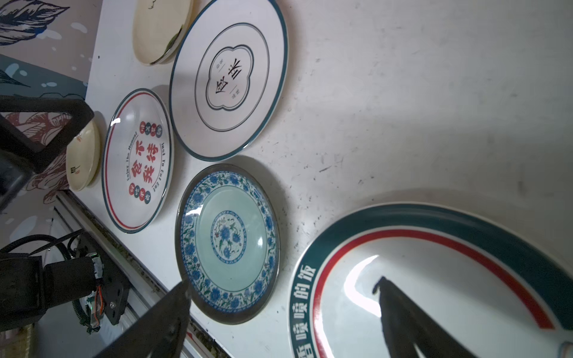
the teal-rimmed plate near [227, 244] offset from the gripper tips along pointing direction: 106 mm.
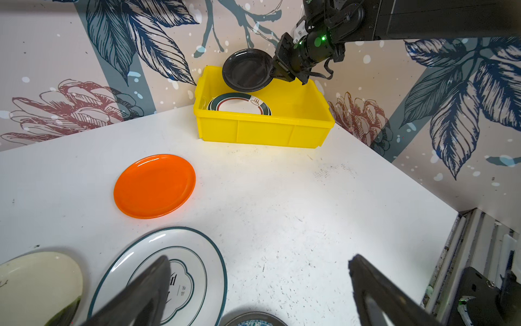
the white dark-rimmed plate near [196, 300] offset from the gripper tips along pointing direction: 95 mm.
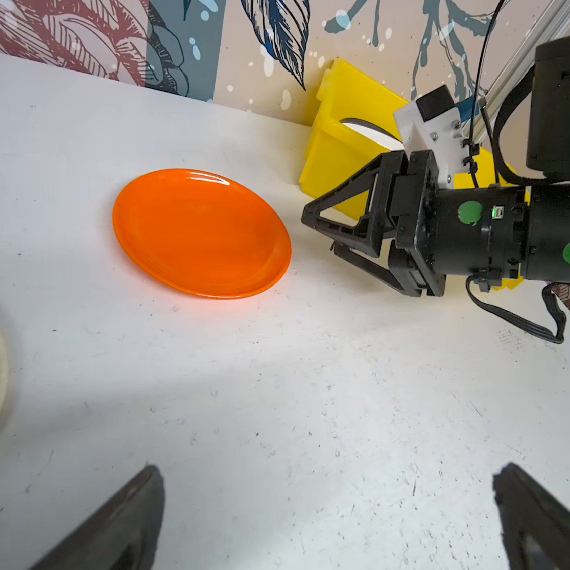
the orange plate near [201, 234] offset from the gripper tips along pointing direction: 241 mm.
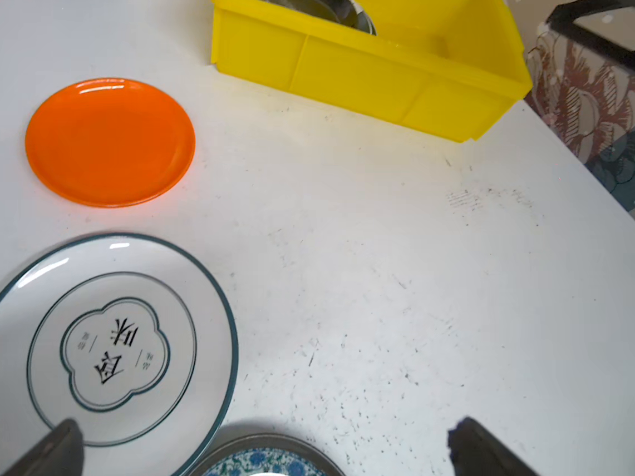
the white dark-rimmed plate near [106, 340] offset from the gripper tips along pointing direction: 155 mm.
